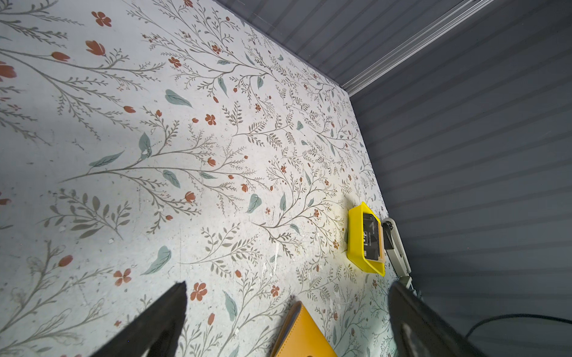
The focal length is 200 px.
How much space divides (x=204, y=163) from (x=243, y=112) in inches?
4.74

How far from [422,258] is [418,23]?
0.69 metres

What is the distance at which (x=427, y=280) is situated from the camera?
0.66 metres

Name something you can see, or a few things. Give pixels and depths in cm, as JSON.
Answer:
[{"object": "credit cards", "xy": [371, 237], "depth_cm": 44.1}]

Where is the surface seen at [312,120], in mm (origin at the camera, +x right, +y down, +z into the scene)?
(67, -135, 505)

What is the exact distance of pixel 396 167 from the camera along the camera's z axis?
0.71 m

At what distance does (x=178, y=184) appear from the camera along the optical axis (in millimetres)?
227

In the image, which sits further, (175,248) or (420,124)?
(420,124)

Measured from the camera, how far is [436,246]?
64.2 centimetres

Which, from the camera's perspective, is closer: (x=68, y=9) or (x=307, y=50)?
(x=68, y=9)

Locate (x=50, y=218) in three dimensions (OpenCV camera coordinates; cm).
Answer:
(-17.6, 2.8, 15.2)

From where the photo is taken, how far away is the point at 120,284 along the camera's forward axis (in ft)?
0.55

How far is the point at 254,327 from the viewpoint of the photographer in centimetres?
23.8

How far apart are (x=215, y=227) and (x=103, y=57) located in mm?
205

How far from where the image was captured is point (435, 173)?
0.64 metres

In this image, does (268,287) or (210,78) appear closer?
(268,287)

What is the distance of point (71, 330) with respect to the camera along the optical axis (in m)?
0.14

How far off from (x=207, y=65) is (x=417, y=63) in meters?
0.69
